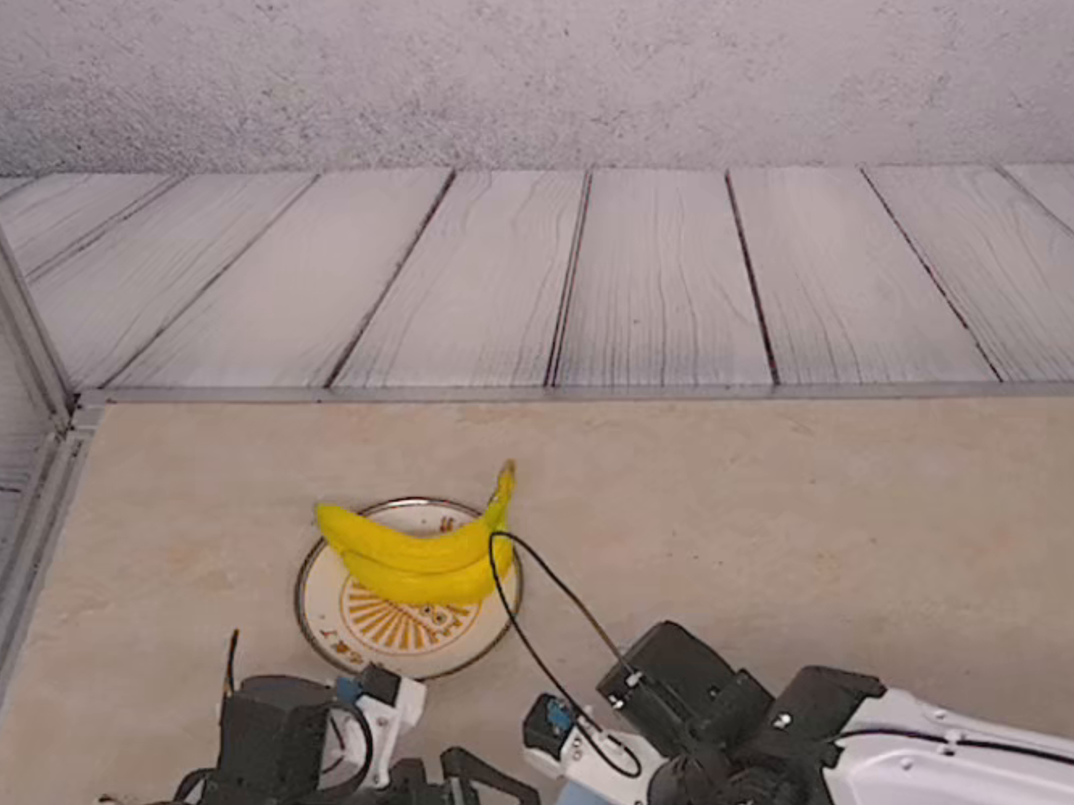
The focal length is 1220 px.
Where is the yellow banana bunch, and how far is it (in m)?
(452, 567), 1.041 m
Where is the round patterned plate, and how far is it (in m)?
(357, 621), 1.055 m
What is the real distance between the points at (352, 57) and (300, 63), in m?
0.043
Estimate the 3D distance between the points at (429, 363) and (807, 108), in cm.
44.9
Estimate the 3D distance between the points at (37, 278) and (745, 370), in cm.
70.1
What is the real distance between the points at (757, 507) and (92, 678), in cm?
61.1
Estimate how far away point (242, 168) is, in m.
1.079
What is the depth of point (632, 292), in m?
1.175
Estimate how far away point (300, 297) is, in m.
1.195
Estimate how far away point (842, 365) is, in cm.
125.7
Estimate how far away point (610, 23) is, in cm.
98.1
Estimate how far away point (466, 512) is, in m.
1.110
